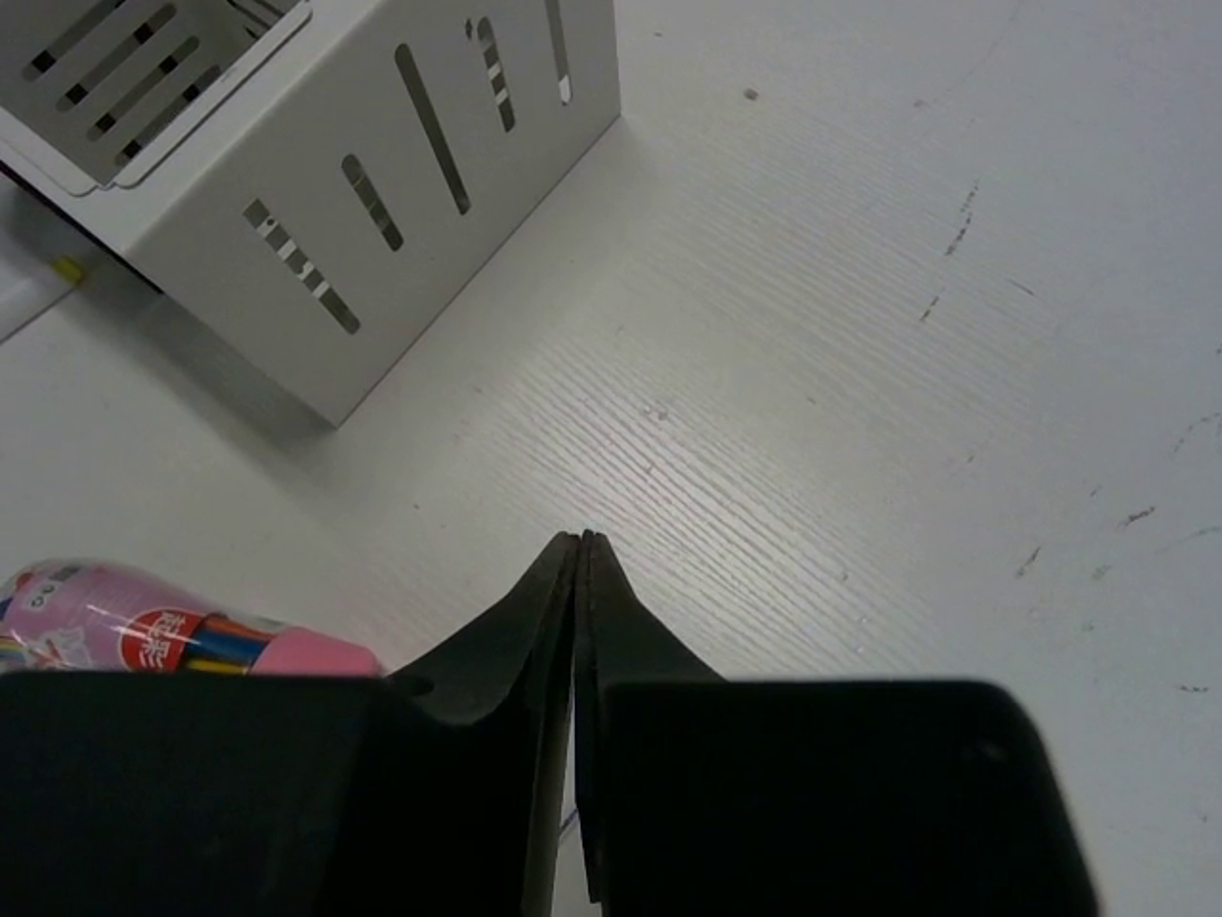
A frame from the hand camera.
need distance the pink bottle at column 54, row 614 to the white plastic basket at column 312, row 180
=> 16.4 centimetres
